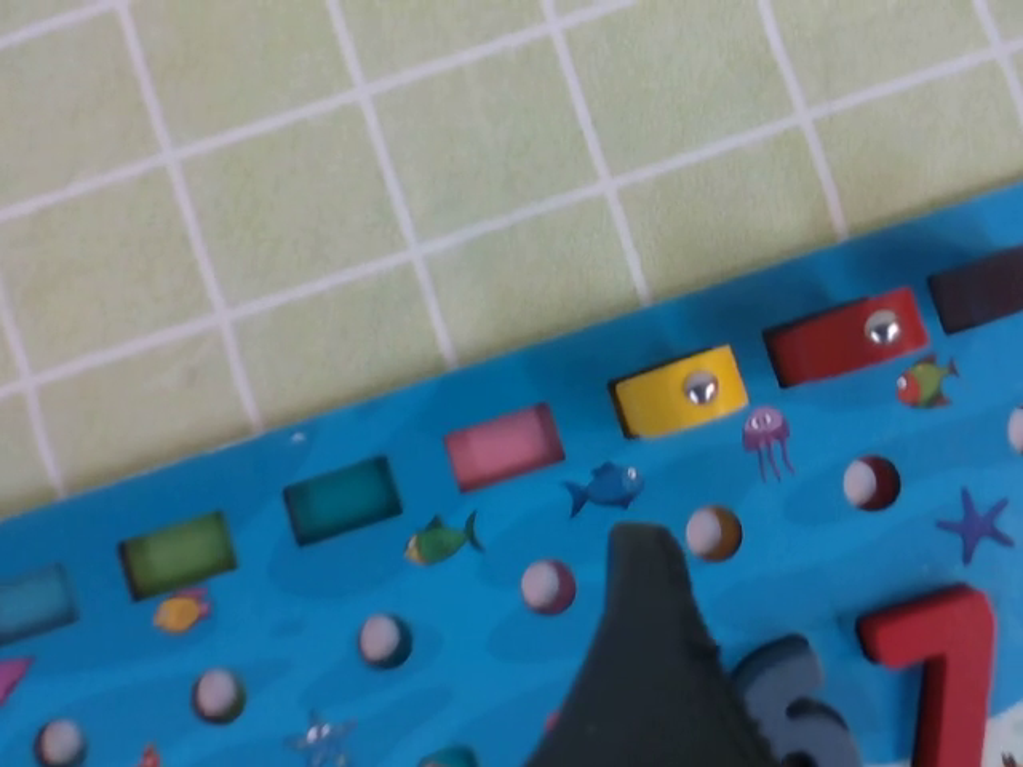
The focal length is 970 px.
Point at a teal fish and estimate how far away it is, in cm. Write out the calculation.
Position in the image: (438, 542)
Edges: (406, 547), (473, 530)
Apparent size = sqrt((473 - 406)^2 + (547 - 530)^2) = 69 px
Real size: about 1.6 cm
Depth = focal length * real size / apparent size = 970 * 1.6 / 69 = 22.5 cm
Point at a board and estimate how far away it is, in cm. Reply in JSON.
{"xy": [363, 584], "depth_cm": 22.1}
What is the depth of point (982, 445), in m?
0.22
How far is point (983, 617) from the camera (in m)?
0.21
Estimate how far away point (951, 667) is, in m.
0.21
